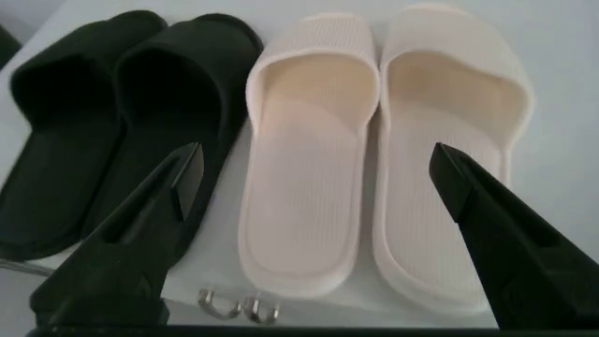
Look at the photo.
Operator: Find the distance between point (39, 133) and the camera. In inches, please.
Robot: 14.5 inches
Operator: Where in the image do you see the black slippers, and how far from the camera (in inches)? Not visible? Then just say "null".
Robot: (111, 122), 14.1 inches
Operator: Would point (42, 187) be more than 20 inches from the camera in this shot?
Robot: no
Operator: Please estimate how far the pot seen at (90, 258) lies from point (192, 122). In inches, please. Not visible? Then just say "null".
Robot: null
